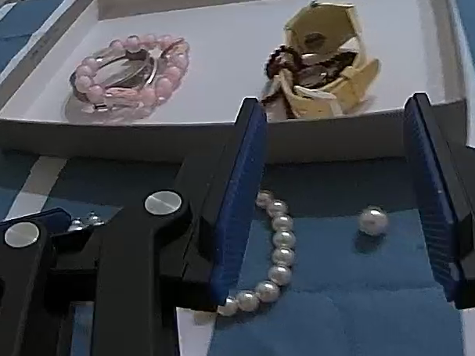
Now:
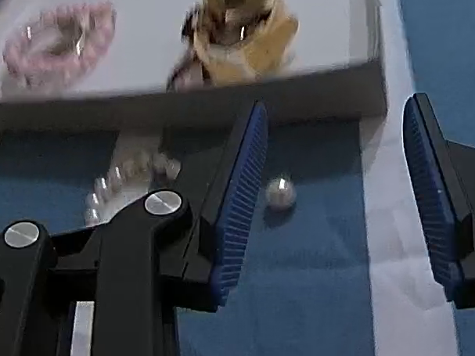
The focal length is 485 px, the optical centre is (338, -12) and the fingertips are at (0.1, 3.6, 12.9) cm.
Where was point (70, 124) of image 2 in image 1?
[143, 152]
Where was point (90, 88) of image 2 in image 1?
[164, 117]
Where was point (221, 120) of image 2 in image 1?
[310, 154]
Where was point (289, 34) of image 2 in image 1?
[372, 75]
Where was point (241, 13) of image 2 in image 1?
[320, 54]
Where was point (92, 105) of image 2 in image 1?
[168, 134]
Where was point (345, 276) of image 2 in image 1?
[437, 296]
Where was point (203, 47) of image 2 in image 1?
[288, 84]
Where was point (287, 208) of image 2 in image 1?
[378, 235]
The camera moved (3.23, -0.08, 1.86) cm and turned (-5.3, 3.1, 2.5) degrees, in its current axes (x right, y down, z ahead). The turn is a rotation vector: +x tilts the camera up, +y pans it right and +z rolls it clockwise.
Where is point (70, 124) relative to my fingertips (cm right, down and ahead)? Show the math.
In image 1: (143, 152)
Lens distortion: too large to triangulate
Depth: about 23.2 cm
Right of the camera: about -14.9 cm
Down from the camera: about 7.5 cm
From the fingertips = (right, down, depth) - fingertips = (-14.9, 7.5, 23.2) - (0.1, 3.6, 12.9) = (-15.0, 3.9, 10.3) cm
Between the fingers? no
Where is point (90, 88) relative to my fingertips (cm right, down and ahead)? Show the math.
In image 1: (164, 117)
Lens distortion: too large to triangulate
Depth: about 27.4 cm
Right of the camera: about -15.7 cm
Down from the camera: about 6.3 cm
From the fingertips = (right, down, depth) - fingertips = (-15.7, 6.3, 27.4) - (0.1, 3.6, 12.9) = (-15.8, 2.7, 14.5) cm
Between the fingers? no
